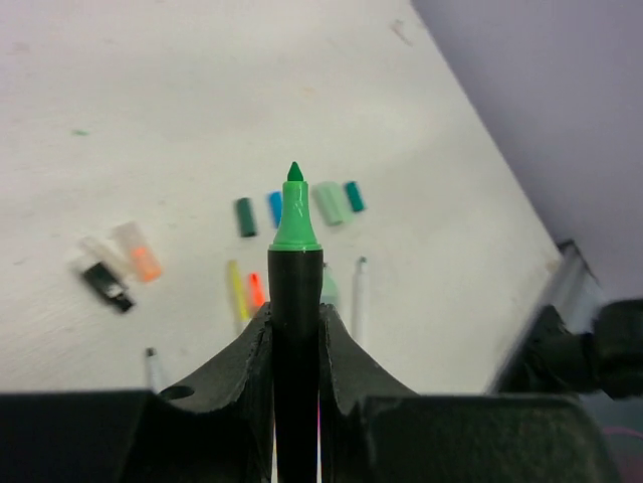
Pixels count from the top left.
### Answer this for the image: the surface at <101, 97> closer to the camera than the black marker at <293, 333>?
No.

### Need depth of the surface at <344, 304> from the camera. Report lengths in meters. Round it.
0.35m.

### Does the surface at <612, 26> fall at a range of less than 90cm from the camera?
Yes.

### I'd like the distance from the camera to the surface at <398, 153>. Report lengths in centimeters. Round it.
48cm.

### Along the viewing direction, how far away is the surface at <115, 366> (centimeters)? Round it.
23cm.

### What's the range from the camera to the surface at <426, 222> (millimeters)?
461mm.

